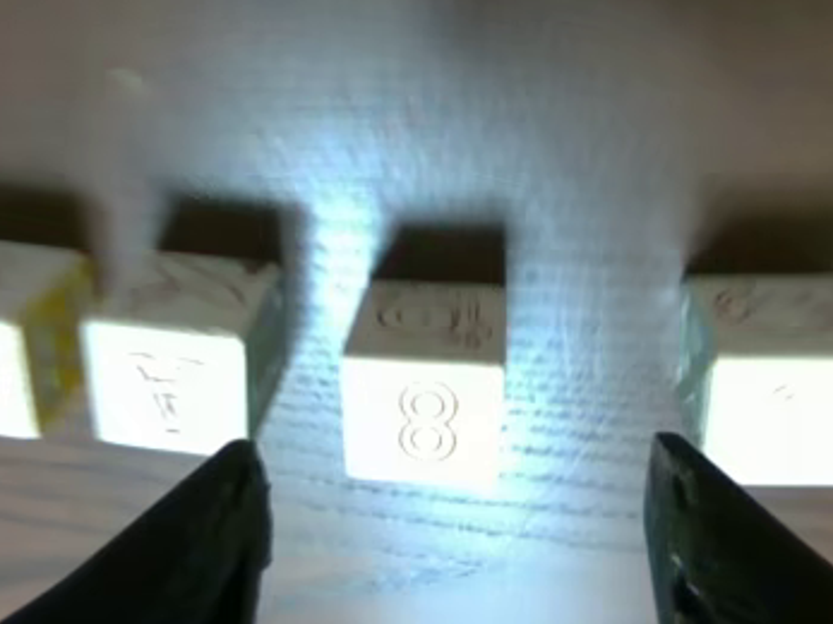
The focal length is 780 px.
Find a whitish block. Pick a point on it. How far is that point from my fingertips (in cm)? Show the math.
Where the fingertips would meet: at (440, 503), depth ≈ 9.5 cm
Whitish block: at (788, 368), depth ≈ 14.1 cm
Forward = object depth − fingertip depth = 14.1 − 9.5 = 4.6 cm
Right of the fingertips ≈ 6.3 cm
Down from the fingertips ≈ -0.7 cm
Straight-line distance = √(forward² + right² + down²) = √(4.6² + 6.3² + (-0.7)²) = 7.8 cm
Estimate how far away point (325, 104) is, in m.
0.16
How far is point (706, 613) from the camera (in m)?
0.07
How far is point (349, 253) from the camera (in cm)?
17.2
